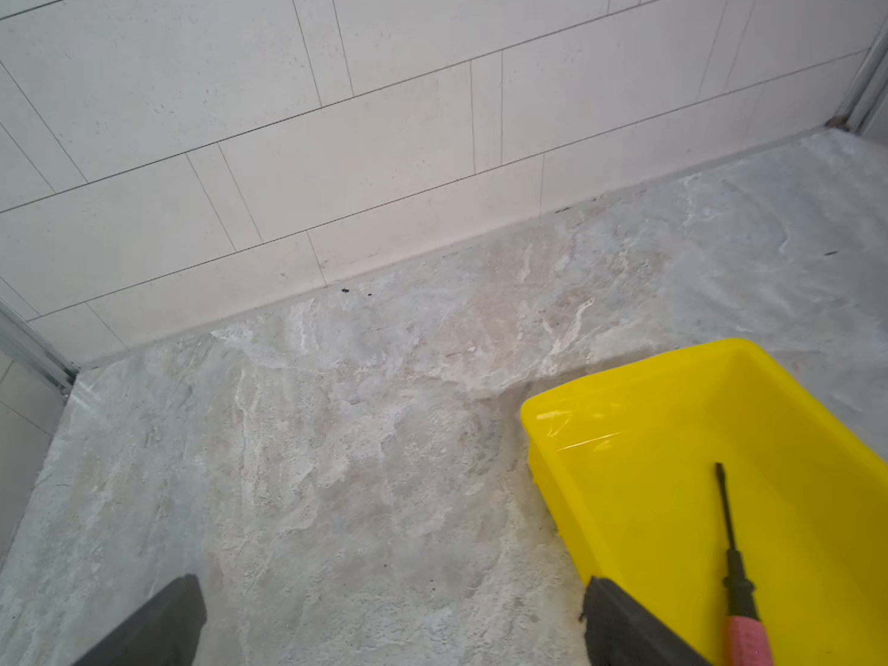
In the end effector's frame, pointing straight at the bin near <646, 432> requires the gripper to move down.
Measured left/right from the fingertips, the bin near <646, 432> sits 21 cm right.
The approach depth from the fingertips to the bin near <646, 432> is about 21 cm.
